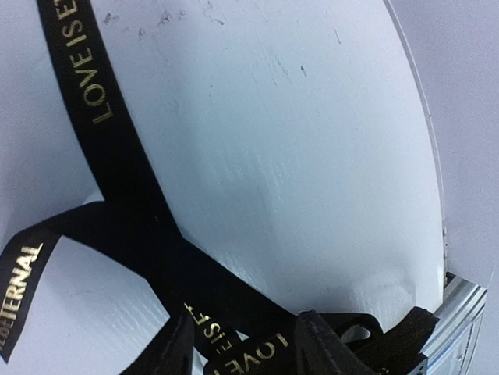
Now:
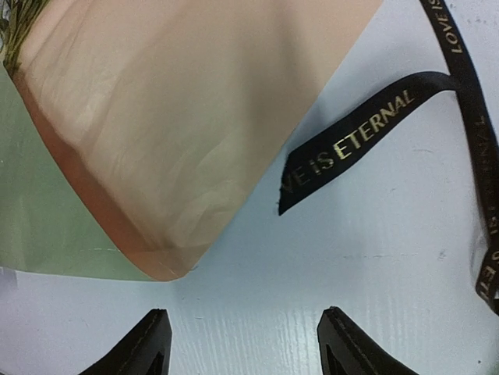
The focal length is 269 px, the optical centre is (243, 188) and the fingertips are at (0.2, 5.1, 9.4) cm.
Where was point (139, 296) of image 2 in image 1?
out of view
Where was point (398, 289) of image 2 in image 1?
out of view
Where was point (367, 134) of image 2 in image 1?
[15, 304]
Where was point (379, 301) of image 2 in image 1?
out of view
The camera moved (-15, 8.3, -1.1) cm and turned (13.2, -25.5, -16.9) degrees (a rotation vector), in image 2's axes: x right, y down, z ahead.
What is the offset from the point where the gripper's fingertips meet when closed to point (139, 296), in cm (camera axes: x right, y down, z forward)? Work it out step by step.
Match in image 1: out of view, so can't triangulate
Depth by eye ≈ 16.1 cm
Right of the camera ≈ -6.9 cm
Down from the camera ≈ 7.2 cm
Offset = (right, down, depth) − fingertips = (-6.9, 7.2, 16.1) − (0.2, 5.1, 9.4) = (-7.1, 2.1, 6.7) cm
Between the fingers? no
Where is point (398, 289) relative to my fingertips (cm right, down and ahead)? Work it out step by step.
Match in image 1: out of view, so can't triangulate
Depth by eye ≈ 13.2 cm
Right of the camera ≈ 9.1 cm
Down from the camera ≈ 5.9 cm
Offset = (right, down, depth) − fingertips = (9.1, 5.9, 13.2) − (0.2, 5.1, 9.4) = (8.9, 0.8, 3.8) cm
Between the fingers? no
